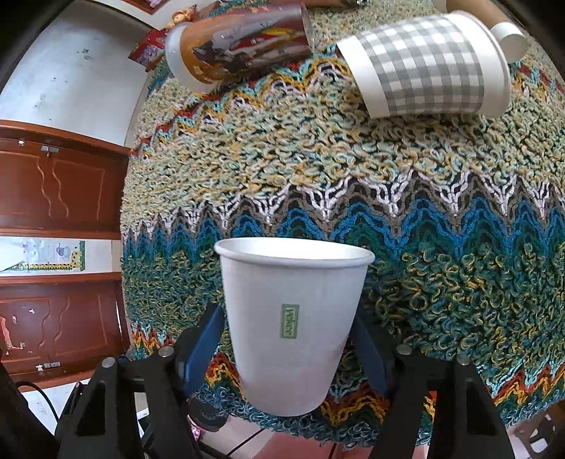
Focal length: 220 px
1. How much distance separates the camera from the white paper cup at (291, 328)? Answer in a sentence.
The white paper cup at (291, 328) appears at a camera distance of 0.074 m.
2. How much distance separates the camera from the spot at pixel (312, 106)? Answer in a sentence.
The spot at pixel (312, 106) appears at a camera distance of 0.133 m.
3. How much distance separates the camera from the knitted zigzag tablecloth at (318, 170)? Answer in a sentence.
The knitted zigzag tablecloth at (318, 170) appears at a camera distance of 0.135 m.
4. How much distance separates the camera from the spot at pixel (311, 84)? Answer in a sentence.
The spot at pixel (311, 84) appears at a camera distance of 0.130 m.
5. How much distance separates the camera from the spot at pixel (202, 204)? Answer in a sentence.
The spot at pixel (202, 204) appears at a camera distance of 0.178 m.
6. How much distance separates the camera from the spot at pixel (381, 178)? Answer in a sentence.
The spot at pixel (381, 178) appears at a camera distance of 0.116 m.
